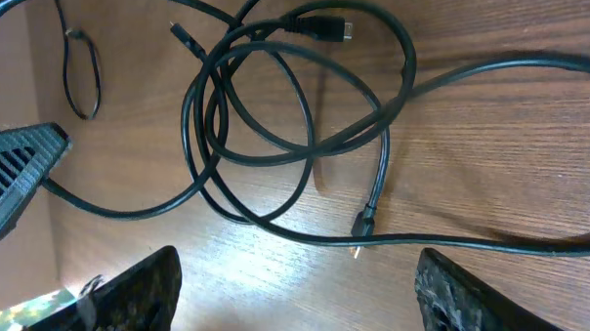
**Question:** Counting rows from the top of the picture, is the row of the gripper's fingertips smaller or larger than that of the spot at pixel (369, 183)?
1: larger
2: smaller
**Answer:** 1

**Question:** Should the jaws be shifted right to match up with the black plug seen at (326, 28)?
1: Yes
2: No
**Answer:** 1

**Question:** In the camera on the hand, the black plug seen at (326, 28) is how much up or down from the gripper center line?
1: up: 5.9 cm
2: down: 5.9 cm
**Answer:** 1

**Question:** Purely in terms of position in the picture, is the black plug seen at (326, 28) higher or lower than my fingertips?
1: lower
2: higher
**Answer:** 2

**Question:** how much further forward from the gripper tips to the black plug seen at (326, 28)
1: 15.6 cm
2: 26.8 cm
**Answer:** 1

